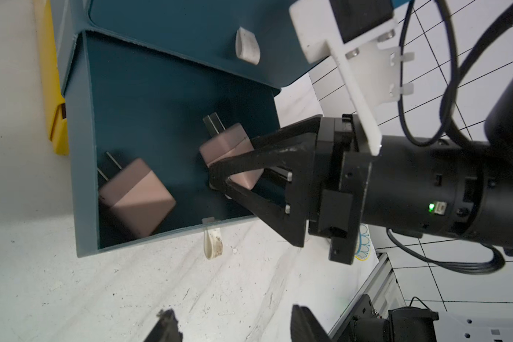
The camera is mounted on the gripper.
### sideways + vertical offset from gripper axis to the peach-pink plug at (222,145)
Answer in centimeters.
Go 0.5 centimeters left and 2.1 centimeters up.

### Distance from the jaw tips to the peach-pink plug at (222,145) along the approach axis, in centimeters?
It's 12.3 centimeters.

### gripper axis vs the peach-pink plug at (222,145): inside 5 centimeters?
yes

